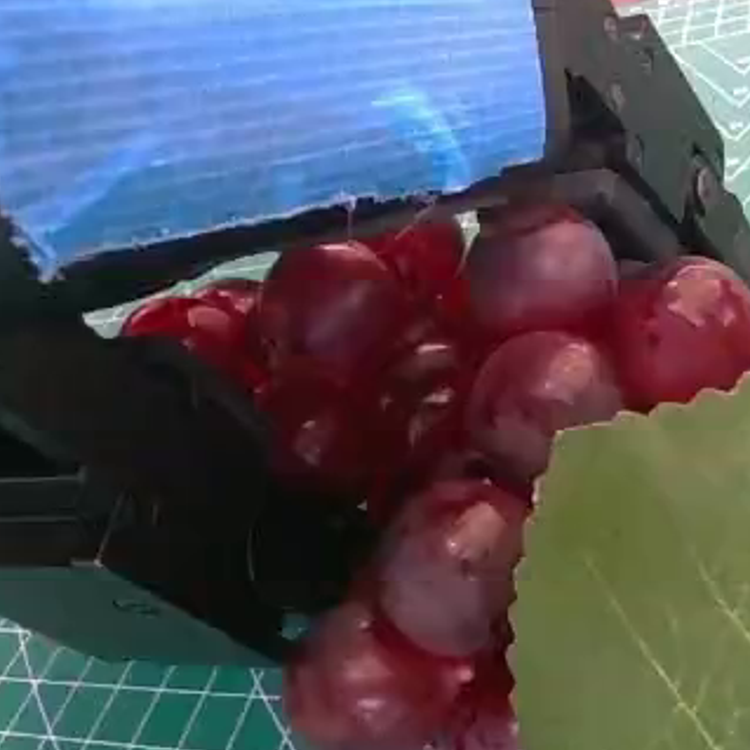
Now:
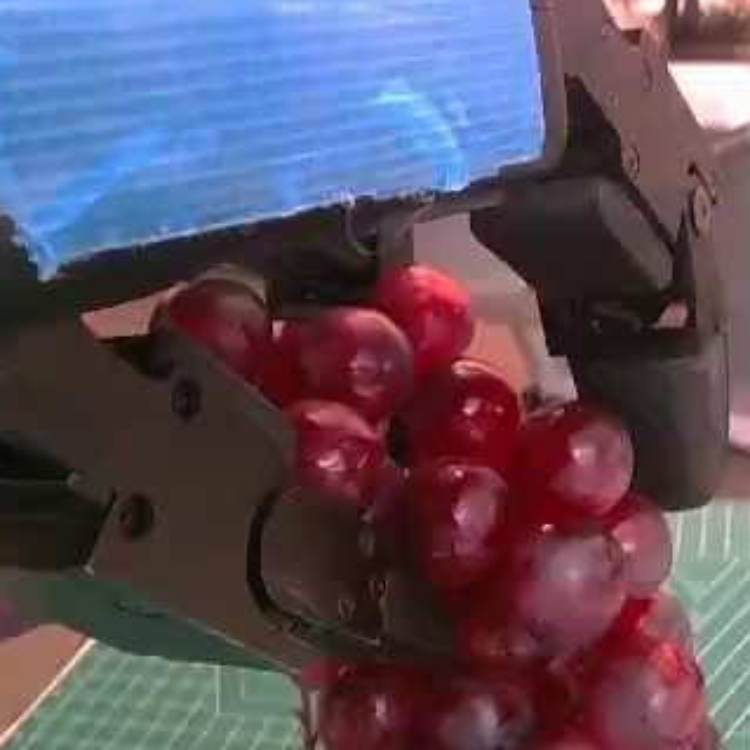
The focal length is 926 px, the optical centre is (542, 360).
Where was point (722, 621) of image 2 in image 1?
out of view
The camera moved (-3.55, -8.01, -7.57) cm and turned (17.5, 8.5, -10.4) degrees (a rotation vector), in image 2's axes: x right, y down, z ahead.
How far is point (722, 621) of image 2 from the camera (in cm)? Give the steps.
Match in image 1: out of view, so can't triangulate
Depth by eye ≈ 33.2 cm
